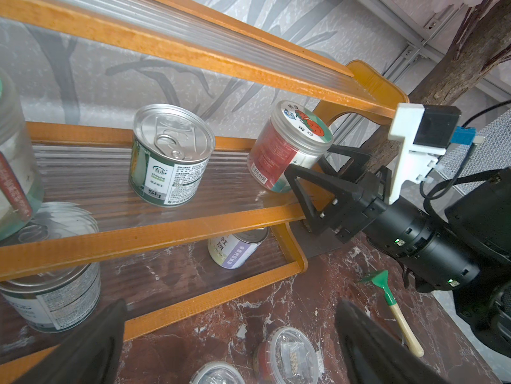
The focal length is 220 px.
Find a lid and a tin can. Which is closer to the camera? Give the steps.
Lid: at (171, 131), depth: about 19.8 cm
Tin can: at (231, 248), depth: about 31.8 cm
Comparison: 19.8 < 31.8
Answer: lid
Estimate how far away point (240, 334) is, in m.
0.321
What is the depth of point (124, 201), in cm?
20.4
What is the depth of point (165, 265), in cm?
33.7
